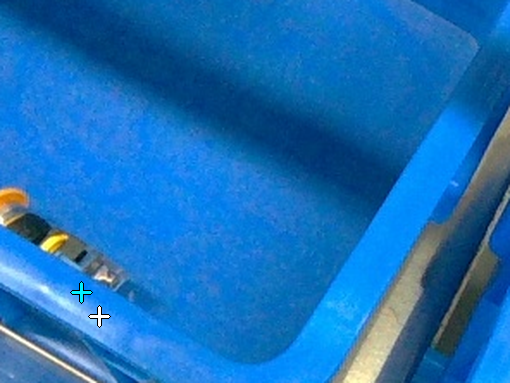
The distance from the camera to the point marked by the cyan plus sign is 200 mm.
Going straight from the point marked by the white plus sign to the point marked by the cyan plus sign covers 9 mm.
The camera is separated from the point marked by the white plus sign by 197 mm.
